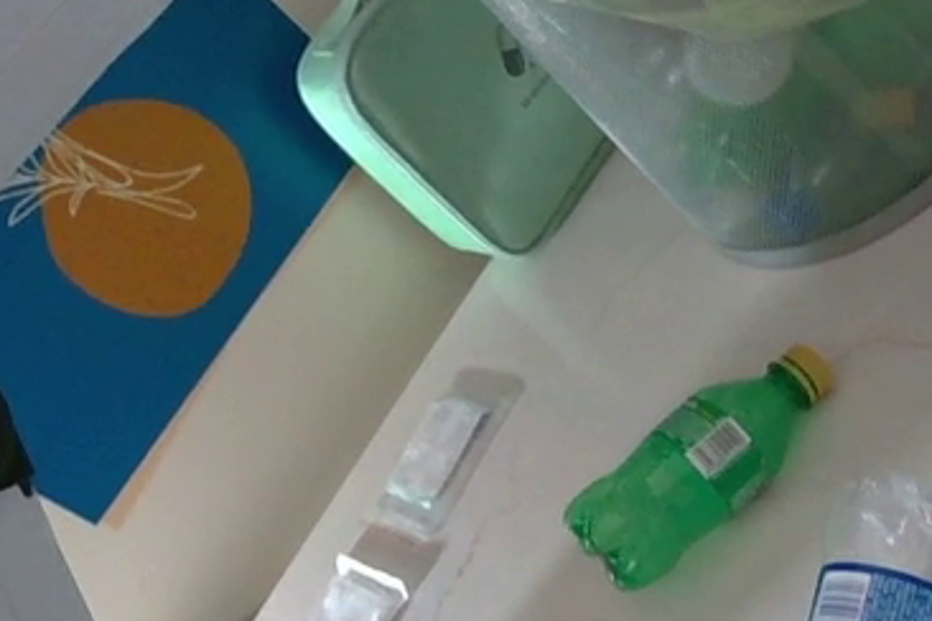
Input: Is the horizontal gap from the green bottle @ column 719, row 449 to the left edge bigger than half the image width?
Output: Yes
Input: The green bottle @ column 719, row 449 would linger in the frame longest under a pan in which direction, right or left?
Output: Right
